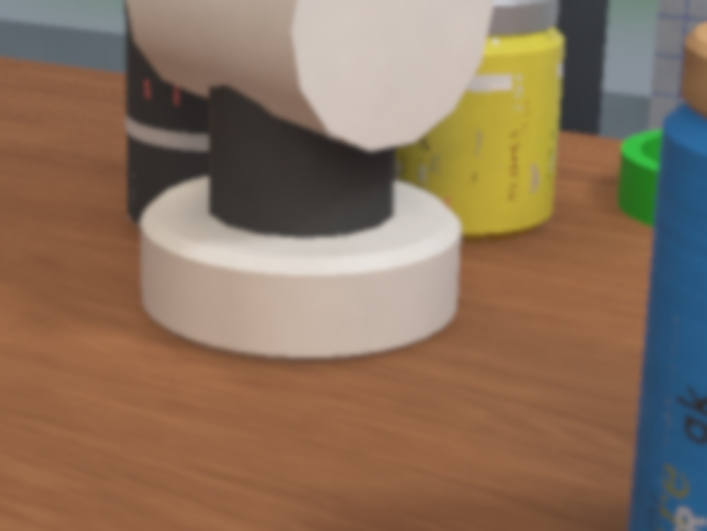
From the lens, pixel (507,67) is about 22 in away.
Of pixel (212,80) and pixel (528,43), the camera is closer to pixel (212,80).
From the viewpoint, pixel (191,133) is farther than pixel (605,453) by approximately 5 in.
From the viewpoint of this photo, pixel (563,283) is 22 in away.
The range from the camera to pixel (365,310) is 19 in.
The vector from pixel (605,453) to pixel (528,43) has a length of 8 in.
